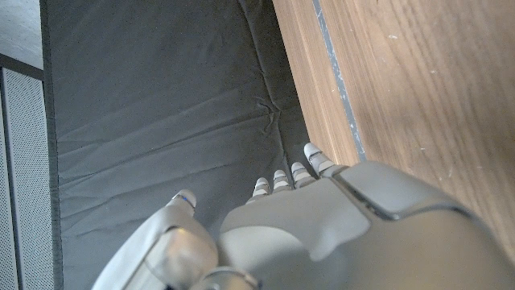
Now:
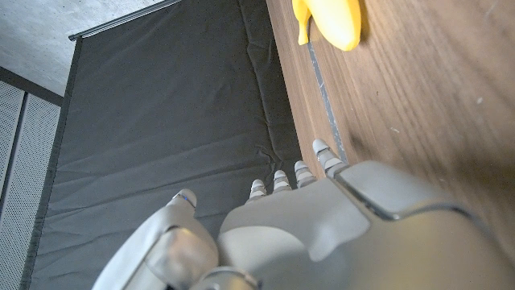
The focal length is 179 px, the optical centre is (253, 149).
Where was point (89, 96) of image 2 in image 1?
[71, 61]
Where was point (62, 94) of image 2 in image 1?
[40, 66]
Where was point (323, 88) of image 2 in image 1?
[321, 17]
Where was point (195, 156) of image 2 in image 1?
[193, 114]
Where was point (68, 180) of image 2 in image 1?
[71, 149]
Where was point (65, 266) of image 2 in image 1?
[88, 224]
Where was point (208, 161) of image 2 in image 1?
[208, 117]
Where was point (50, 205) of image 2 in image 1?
[60, 175]
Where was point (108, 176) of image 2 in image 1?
[110, 142]
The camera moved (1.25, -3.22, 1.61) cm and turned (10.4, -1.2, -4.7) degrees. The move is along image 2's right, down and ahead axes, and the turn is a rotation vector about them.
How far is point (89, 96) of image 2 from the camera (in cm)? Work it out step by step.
Same point in image 1: (71, 61)
Lens distortion: small, but non-square pixels can throw off triangulation
Estimated depth ≈ 70.6 cm
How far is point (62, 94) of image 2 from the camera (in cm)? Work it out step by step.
Same point in image 1: (40, 66)
Lens distortion: small, but non-square pixels can throw off triangulation
Estimated depth ≈ 130.1 cm
